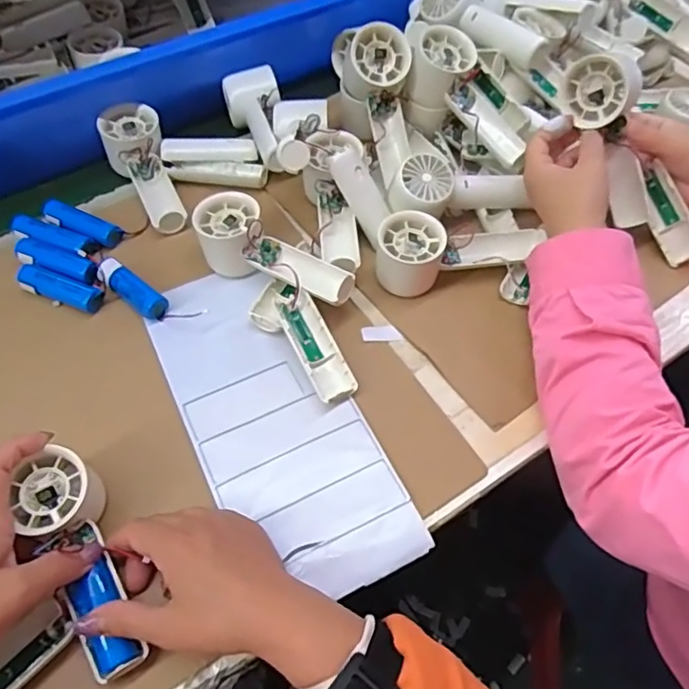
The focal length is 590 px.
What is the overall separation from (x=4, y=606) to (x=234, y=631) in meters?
0.125

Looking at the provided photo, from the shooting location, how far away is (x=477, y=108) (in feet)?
1.903

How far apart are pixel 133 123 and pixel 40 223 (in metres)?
0.139

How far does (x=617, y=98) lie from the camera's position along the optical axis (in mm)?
499

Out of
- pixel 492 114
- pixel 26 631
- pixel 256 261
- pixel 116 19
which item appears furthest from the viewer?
pixel 116 19

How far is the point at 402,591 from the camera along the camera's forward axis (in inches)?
42.80

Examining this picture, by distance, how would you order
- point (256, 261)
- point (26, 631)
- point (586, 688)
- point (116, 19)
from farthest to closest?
1. point (586, 688)
2. point (116, 19)
3. point (256, 261)
4. point (26, 631)

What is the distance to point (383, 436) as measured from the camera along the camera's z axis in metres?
0.461

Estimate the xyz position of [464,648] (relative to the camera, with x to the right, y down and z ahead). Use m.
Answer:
(0.214, 0.540, 1.054)

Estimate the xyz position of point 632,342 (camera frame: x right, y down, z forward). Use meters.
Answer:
(0.210, -0.001, 0.434)

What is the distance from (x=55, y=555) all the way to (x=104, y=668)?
77 millimetres

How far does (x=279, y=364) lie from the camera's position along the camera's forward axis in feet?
1.614

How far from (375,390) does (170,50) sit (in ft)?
1.318

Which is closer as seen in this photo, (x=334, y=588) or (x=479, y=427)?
(x=334, y=588)

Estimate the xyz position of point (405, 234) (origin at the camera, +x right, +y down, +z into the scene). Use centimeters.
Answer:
(5.2, -9.5, 51.2)

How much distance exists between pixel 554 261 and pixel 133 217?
39.2 cm

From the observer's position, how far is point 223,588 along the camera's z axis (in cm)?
34.2

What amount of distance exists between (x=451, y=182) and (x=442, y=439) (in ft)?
0.770

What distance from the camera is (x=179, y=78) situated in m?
0.612

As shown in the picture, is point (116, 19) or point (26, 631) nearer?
point (26, 631)

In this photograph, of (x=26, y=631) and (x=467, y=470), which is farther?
(x=467, y=470)

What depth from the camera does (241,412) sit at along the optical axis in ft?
1.548

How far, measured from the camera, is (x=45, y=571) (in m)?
0.346
